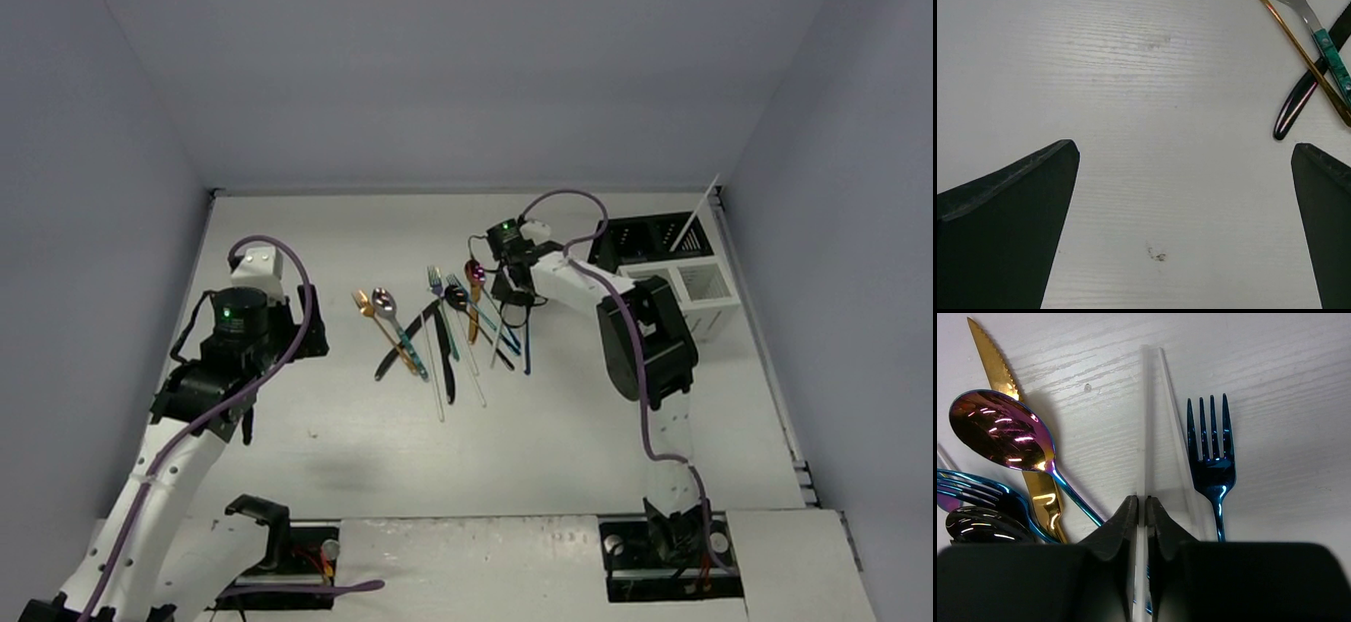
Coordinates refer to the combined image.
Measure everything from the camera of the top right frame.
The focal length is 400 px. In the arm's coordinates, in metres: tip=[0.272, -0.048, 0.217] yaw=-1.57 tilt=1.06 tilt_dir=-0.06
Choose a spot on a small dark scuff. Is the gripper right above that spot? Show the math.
Small dark scuff: at (1155, 254)
Going straight down, the gripper lands at: (1167, 163)
Offset right in the image ≈ -0.009 m
Offset up in the image ≈ -0.077 m
Image right, in the arm's axes = (cos(yaw), sin(yaw)) = (cos(-1.57), sin(-1.57)) = (0.001, -1.000)
Image up, in the arm's axes = (-sin(yaw), cos(yaw)) = (1.000, 0.001)
Move = offset right × image right + offset up × image up = -0.009 × (0.001, -1.000) + (-0.077) × (1.000, 0.001) = (-0.077, 0.009) m
Goal = tip + move = (0.272, -0.048) + (-0.077, 0.009) = (0.195, -0.039) m
Distance to move = √((-0.077)² + 0.009²) = 0.078 m
Lined up (within 0.02 m)? 0.078 ≥ 0.02, so no
